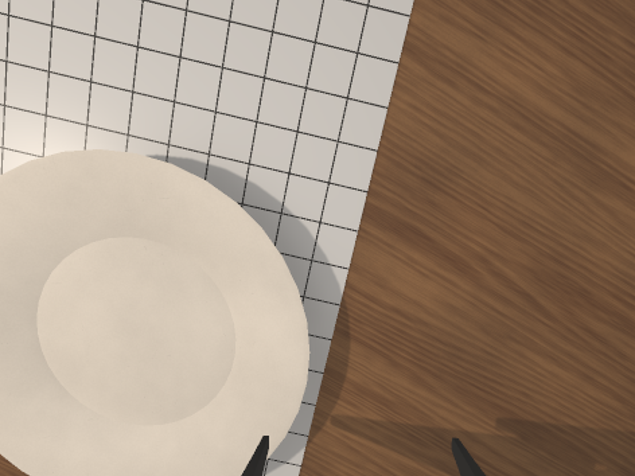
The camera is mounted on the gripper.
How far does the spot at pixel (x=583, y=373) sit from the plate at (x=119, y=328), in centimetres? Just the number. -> 23.5
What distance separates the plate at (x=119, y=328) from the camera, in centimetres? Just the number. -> 17.6
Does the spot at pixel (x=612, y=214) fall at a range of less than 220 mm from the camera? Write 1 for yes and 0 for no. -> 1
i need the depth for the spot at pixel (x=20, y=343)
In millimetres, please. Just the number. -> 178
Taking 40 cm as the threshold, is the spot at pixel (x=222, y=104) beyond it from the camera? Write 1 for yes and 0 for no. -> 0
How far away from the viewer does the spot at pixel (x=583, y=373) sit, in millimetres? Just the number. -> 160
